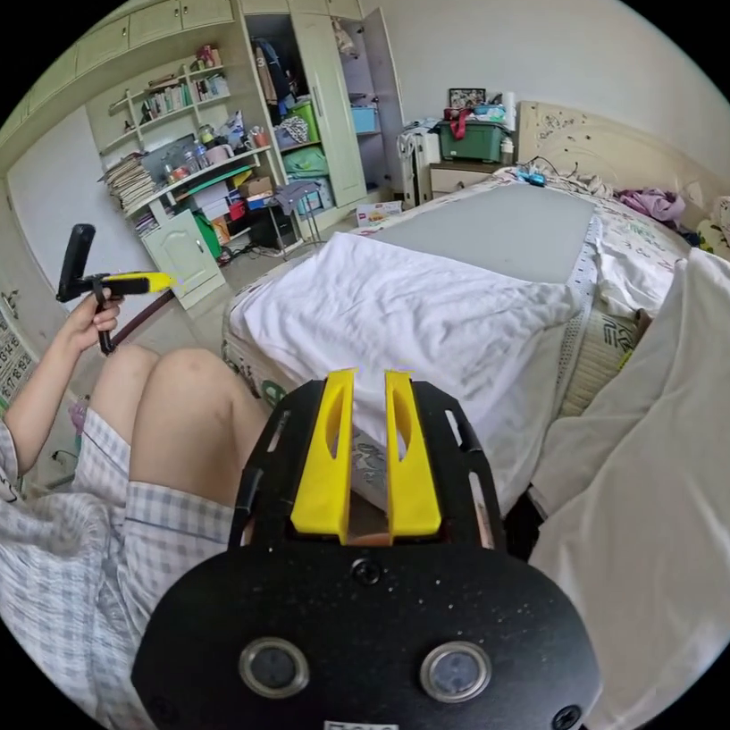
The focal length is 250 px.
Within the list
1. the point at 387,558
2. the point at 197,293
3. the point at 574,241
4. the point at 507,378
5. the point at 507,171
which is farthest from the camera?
the point at 197,293

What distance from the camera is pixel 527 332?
0.29 m

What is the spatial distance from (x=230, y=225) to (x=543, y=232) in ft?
7.40

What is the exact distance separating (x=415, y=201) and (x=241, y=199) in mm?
1496

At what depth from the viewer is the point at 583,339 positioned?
0.938 feet

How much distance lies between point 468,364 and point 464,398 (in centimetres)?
5.2

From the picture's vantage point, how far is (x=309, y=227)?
204.4cm

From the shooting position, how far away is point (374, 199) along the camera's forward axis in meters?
2.37

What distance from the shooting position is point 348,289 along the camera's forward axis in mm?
443

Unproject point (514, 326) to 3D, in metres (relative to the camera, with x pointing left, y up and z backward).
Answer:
(-0.201, 0.054, -0.307)

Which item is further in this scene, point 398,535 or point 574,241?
point 574,241

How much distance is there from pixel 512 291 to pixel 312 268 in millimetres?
393

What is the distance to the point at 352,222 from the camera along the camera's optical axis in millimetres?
2159

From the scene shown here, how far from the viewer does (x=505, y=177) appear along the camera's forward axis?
1155mm

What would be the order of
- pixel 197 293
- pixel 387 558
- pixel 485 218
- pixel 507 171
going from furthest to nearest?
pixel 197 293 > pixel 507 171 > pixel 485 218 > pixel 387 558

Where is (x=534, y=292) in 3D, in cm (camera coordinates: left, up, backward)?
(-26.9, 11.8, -34.2)

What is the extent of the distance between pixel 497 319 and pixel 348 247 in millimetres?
370

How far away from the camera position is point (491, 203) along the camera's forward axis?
2.369ft

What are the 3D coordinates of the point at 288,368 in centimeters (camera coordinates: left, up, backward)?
(11.4, -0.4, -36.5)

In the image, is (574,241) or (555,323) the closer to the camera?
(555,323)

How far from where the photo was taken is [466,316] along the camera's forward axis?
339 millimetres

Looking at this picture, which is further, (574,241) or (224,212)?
(224,212)

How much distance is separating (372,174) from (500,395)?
307.4 cm
